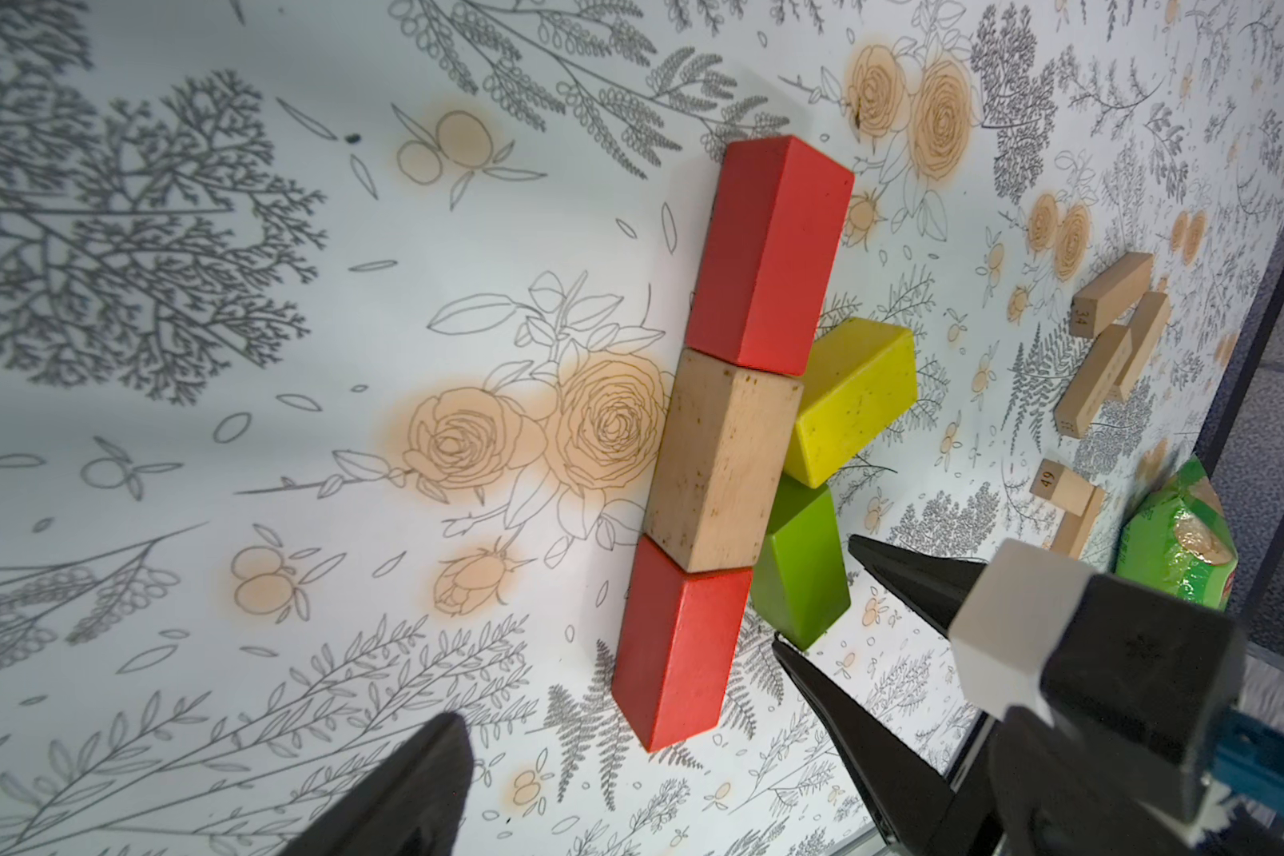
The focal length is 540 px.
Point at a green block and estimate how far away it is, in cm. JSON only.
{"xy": [798, 595], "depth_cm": 19.6}
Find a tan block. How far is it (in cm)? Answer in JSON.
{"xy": [729, 424], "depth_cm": 15.3}
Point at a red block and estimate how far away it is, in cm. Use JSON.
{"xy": [782, 191], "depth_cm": 14.3}
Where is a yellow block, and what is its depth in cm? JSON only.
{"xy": [862, 371], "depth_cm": 18.3}
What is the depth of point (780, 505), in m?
0.186
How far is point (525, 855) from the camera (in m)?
0.194
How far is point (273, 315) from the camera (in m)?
0.111
